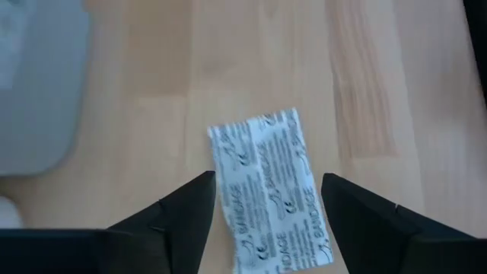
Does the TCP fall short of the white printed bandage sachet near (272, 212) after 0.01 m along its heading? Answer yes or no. Yes.
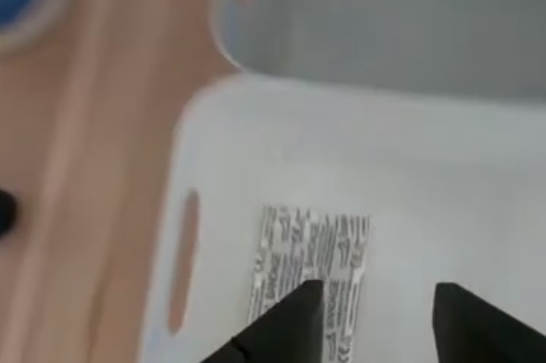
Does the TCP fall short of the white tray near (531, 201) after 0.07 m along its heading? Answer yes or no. Yes.
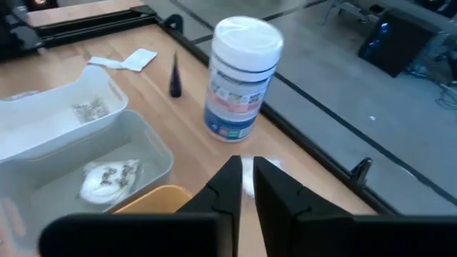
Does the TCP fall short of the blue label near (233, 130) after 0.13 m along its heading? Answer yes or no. Yes.
